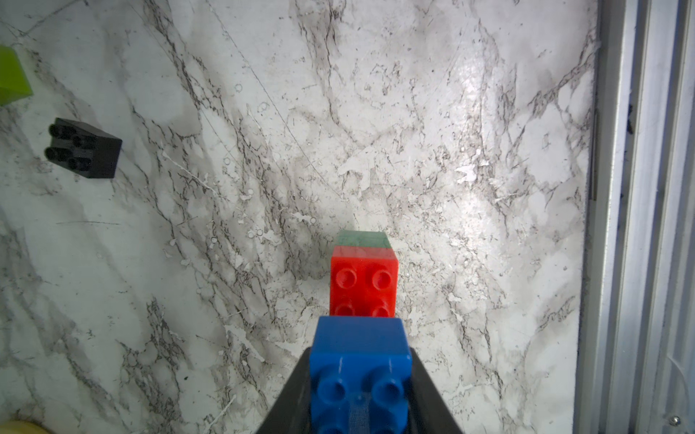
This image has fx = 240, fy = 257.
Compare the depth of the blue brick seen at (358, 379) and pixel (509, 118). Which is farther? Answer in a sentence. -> Pixel (509, 118) sits farther back.
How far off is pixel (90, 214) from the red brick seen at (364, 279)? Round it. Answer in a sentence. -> They're about 9 inches apart.
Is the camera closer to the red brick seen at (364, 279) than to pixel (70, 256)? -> Yes.
